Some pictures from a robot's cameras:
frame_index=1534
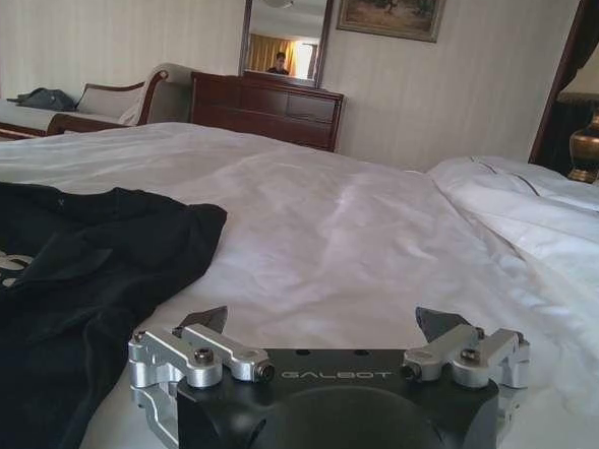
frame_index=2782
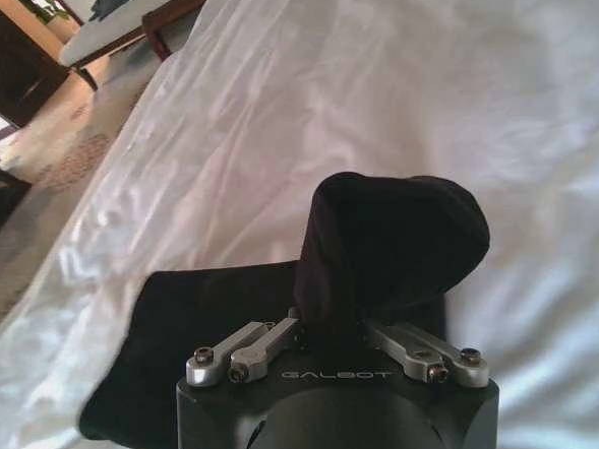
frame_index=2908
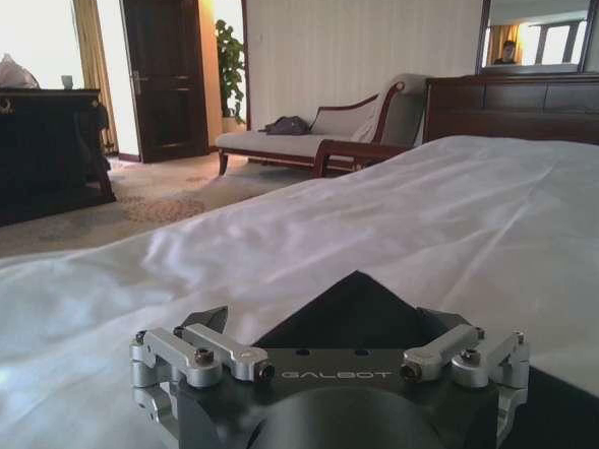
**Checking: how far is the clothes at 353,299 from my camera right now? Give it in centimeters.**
21.0

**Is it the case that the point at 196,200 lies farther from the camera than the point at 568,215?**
yes

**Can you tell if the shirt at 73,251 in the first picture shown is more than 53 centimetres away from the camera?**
no

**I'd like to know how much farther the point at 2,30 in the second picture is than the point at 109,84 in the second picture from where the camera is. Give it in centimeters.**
56.0

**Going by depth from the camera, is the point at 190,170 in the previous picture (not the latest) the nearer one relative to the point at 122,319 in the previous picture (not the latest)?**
no

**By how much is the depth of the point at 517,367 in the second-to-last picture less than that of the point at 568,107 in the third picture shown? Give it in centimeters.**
208.9

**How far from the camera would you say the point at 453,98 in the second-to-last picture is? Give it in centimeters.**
42.8

